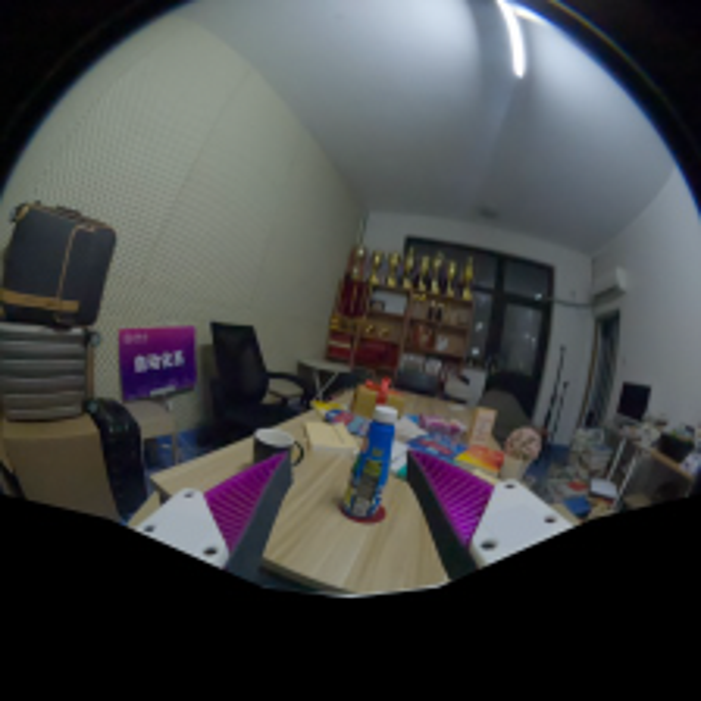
What's the depth to the table at (330, 539)? In feet, please.
about 1.2 feet
Give me the direct distance from pixel (370, 226) to the table at (330, 539). In feet, please.
about 13.5 feet
Which is nearer to the camera, would you say: pixel (530, 470) or pixel (383, 117)?
pixel (383, 117)
Work out how far pixel (436, 273) is from the camera's viewpoint. In feet, please.
about 11.1 feet
Please give distance of pixel (436, 330) from pixel (489, 211). In feet, please.
about 5.8 feet
Which is the far one, pixel (211, 242) or pixel (370, 226)?
pixel (370, 226)
What's the depth to pixel (436, 330)? In feet, please.
about 11.1 feet
